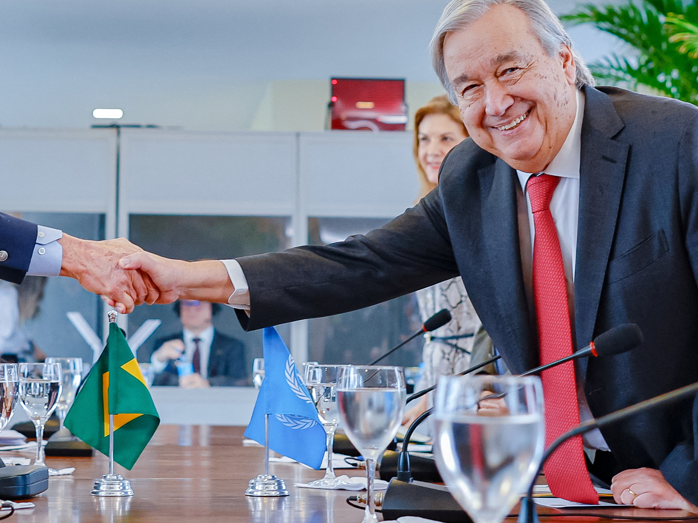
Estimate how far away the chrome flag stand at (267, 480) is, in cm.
131.3
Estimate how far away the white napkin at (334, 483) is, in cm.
142.4
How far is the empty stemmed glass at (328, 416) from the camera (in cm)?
133.1
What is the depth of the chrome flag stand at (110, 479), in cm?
132.4
